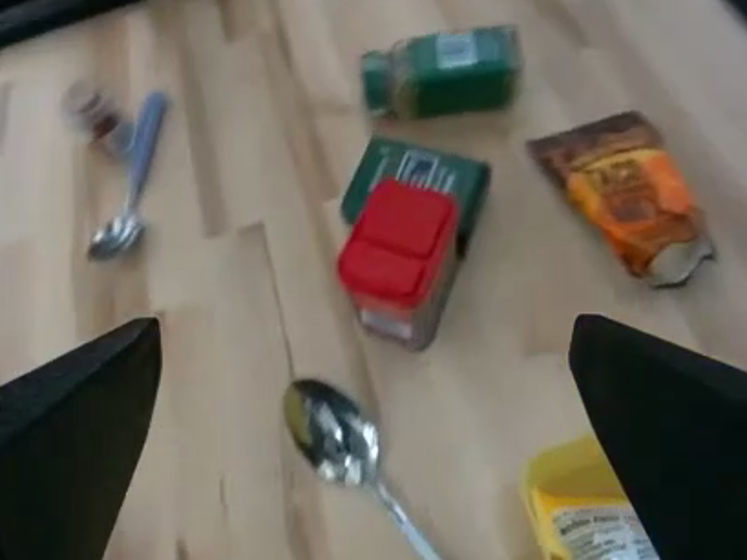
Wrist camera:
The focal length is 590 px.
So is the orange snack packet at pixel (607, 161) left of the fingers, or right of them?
right
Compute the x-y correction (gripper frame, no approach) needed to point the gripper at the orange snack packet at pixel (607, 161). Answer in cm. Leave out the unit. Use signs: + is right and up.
(+17, -3)
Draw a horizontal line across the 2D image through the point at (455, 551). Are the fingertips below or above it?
above
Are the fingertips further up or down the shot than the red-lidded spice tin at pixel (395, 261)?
down
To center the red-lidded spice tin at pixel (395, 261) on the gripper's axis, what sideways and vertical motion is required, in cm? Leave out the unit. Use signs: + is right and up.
(+3, -6)
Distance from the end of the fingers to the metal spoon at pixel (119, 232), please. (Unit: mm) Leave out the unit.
354
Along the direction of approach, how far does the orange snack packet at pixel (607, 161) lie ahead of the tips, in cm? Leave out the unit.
27
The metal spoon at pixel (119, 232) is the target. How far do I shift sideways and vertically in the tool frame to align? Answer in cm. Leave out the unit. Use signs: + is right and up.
(-15, -9)
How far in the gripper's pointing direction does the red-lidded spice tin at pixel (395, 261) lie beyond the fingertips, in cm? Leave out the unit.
17
